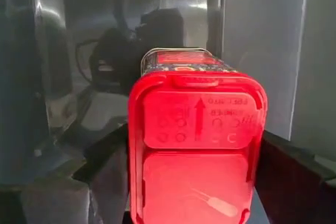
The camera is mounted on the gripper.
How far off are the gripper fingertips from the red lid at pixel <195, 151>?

0.025 m

